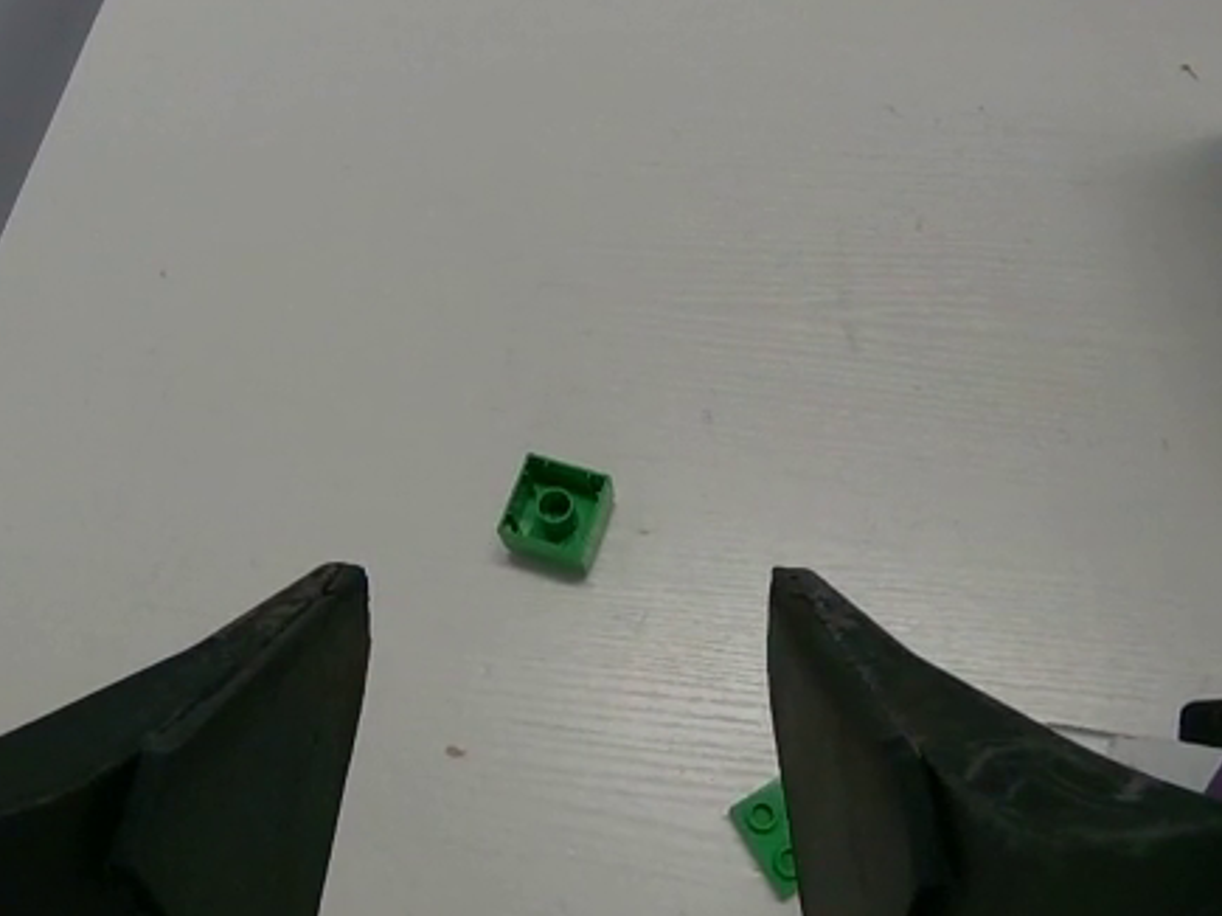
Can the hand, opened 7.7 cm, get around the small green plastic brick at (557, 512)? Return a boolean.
True
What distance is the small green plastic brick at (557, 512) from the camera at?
40.0 cm.
